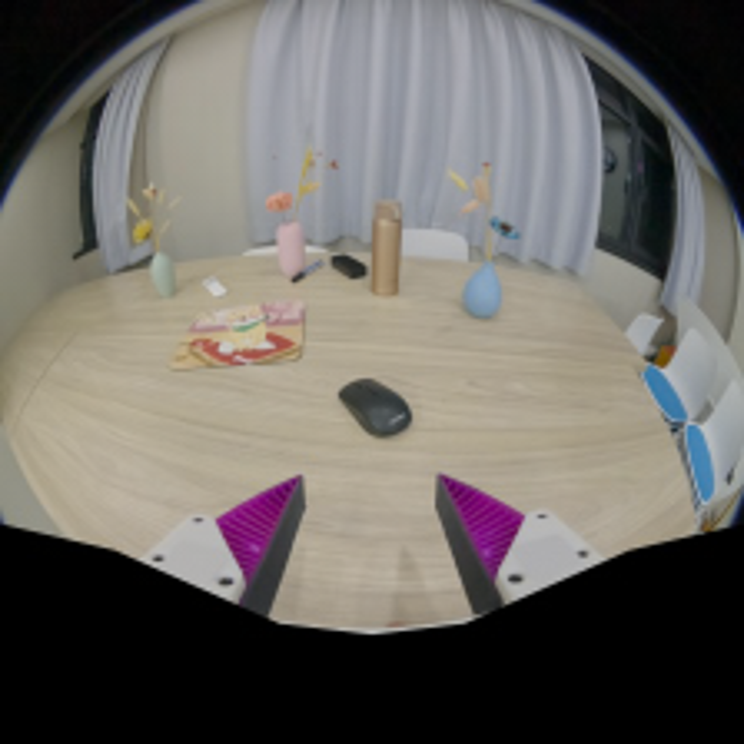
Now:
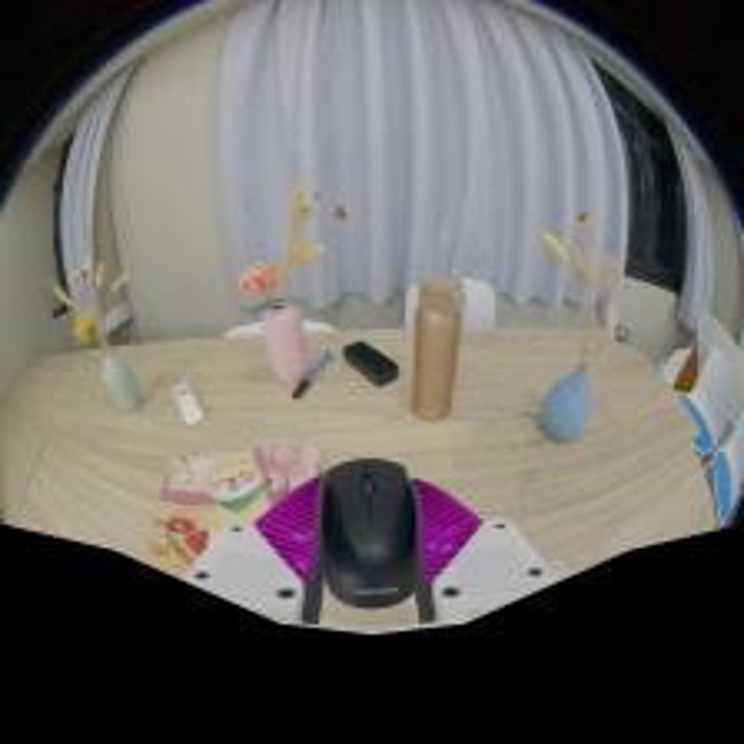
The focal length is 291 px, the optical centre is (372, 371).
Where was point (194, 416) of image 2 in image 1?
[219, 291]
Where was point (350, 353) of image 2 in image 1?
[336, 262]
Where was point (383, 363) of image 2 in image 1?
[357, 267]
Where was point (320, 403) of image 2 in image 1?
[309, 284]
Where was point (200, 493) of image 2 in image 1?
[219, 325]
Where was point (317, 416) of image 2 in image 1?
[306, 290]
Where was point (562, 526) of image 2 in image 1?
[467, 360]
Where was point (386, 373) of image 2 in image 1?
[357, 270]
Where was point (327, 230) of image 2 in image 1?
[330, 184]
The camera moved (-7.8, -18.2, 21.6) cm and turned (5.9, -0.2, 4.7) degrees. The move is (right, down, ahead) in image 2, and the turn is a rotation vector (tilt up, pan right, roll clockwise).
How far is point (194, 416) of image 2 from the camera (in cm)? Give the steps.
Same point in image 1: (219, 291)
Lens distortion: too large to triangulate
Depth by eye: about 44.5 cm
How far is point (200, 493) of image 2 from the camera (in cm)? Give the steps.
Same point in image 1: (219, 325)
Lens distortion: too large to triangulate
Depth by eye: about 32.6 cm
